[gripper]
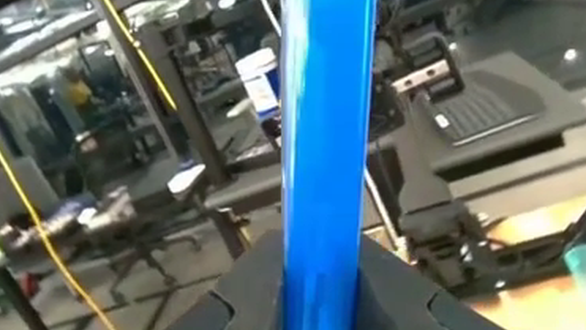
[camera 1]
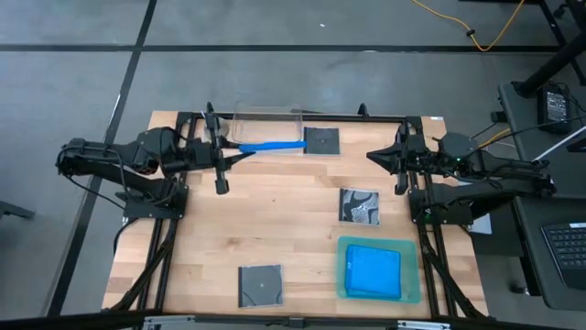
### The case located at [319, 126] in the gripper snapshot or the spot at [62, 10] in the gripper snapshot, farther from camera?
The spot at [62, 10] in the gripper snapshot is deeper.

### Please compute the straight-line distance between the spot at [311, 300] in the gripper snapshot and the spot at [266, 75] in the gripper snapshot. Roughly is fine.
Straight line: 1.3 m.

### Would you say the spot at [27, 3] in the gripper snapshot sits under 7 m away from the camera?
Yes

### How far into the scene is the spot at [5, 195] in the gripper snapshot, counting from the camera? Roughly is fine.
About 3.2 m from the camera.

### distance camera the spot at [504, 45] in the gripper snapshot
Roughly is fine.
It's about 3.5 m away.

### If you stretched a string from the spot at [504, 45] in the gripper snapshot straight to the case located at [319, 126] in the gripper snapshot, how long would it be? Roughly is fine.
I get 3.8 m.

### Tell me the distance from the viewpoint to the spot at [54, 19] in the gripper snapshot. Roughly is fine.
3.5 m from the camera.

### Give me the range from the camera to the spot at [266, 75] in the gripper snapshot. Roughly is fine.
Estimated at 1.4 m.

